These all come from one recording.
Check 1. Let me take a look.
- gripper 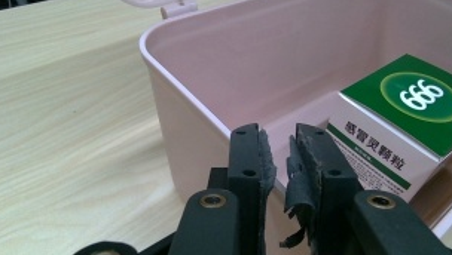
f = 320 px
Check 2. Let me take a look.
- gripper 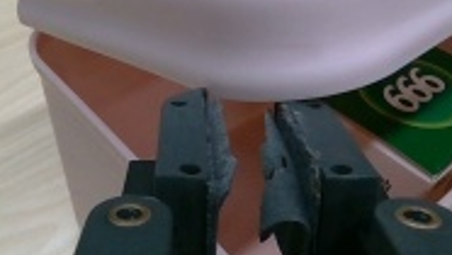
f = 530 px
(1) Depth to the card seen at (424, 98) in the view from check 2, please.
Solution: 26.1 cm
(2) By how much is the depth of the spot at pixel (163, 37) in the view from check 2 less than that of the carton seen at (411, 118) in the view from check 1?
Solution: 6.9 cm
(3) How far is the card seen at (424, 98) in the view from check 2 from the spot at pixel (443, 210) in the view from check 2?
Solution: 20.0 cm
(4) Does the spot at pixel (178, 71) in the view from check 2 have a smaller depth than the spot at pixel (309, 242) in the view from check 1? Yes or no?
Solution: No
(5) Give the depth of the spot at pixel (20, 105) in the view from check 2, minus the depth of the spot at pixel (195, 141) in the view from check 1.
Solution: 19.8 cm
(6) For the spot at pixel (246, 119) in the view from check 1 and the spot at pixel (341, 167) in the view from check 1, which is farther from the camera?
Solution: The spot at pixel (246, 119) in the view from check 1
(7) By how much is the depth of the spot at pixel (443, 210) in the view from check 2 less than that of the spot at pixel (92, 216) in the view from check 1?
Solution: 16.1 cm
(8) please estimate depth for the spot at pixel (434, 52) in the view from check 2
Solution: 28.8 cm
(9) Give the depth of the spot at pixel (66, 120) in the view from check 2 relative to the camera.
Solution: 19.9 cm
